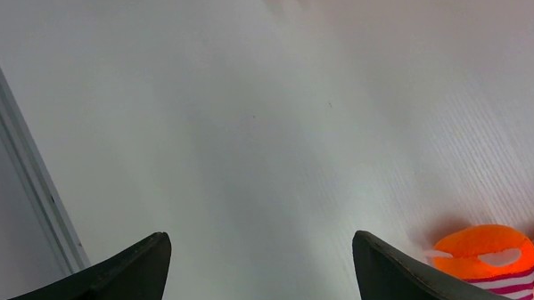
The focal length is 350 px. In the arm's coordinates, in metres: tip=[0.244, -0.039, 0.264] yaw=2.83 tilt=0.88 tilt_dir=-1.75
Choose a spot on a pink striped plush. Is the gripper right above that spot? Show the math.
Pink striped plush: pixel (515, 285)
Spot straight below the gripper: (299, 212)
Offset right in the picture ≈ 0.185 m
Offset up in the picture ≈ -0.058 m
Picture right, in the arm's axes = (cos(yaw), sin(yaw)) = (cos(2.83), sin(2.83)) = (-0.952, 0.307)
Picture up, in the arm's axes = (-sin(yaw), cos(yaw)) = (-0.307, -0.952)
Move = offset right × picture right + offset up × picture up = 0.185 × (-0.952, 0.307) + (-0.058) × (-0.307, -0.952) = (-0.158, 0.112) m
Goal = tip + move = (0.244, -0.039) + (-0.158, 0.112) = (0.086, 0.073) m
Distance to move = √((-0.158)² + 0.112²) = 0.194 m
Lined up (within 0.02 m)? 0.194 ≥ 0.02, so no
